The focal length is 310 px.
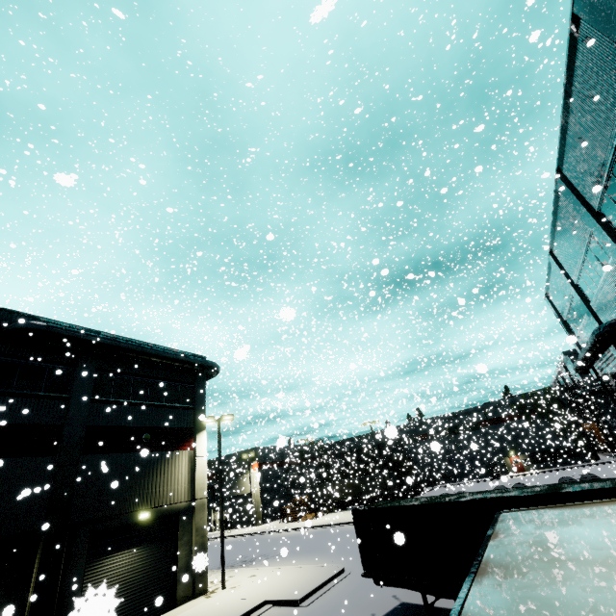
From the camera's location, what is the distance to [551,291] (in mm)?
24625

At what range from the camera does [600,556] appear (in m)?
2.84

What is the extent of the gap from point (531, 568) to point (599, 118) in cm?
1340

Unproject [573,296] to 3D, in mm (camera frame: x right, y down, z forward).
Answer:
(17784, -742, 20656)

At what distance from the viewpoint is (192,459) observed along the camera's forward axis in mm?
21016

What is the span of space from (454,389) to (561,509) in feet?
23.5

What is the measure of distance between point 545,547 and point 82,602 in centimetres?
450

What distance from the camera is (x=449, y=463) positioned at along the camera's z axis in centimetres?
5447

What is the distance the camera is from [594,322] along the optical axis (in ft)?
59.9

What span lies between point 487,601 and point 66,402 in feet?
66.3

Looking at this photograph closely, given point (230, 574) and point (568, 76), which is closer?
point (568, 76)

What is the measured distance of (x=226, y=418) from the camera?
2272 centimetres

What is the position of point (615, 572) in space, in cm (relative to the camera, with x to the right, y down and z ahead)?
(250, 215, 250)

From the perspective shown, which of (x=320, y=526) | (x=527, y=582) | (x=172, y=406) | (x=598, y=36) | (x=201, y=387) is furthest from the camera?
(x=320, y=526)

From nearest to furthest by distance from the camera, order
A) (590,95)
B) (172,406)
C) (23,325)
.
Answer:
(590,95), (23,325), (172,406)

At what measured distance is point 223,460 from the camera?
5447 cm

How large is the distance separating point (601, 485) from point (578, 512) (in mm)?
5831

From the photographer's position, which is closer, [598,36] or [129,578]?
[598,36]

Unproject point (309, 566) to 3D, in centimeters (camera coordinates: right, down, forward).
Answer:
(9, 1641, 1956)

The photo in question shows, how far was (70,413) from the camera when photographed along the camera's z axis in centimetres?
1622

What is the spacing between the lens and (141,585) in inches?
640

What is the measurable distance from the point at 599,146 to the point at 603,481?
1083 centimetres

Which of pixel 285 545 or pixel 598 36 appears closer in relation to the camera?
pixel 598 36
